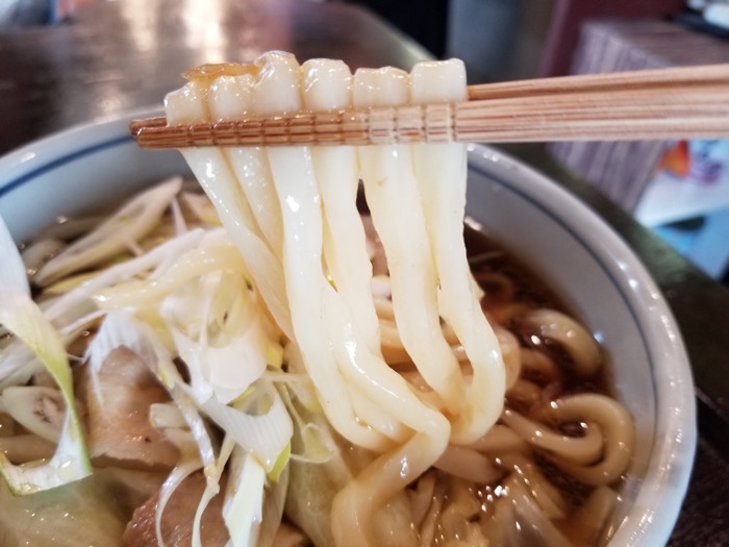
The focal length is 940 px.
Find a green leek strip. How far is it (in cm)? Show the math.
Position in the image: (112, 232)
Endpoints: (38, 283), (181, 185)
Span in the image = √((181 - 38)² + (283 - 185)²) = 173 px
Physical span ≈ 5.1 cm
Distance from the camera = focal length · physical span / span in the image = 940 · 5.1 / 173 = 27.7 cm
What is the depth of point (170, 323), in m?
0.23
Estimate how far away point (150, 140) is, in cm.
20.2
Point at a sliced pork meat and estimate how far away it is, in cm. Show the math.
Position in the image: (126, 414)
Endpoints: (111, 351), (140, 467)
Span in the image = √((140 - 111)² + (467 - 351)²) = 120 px
Physical span ≈ 2.8 cm
Distance from the camera = focal length · physical span / span in the image = 940 · 2.8 / 120 = 21.9 cm
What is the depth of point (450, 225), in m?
0.20
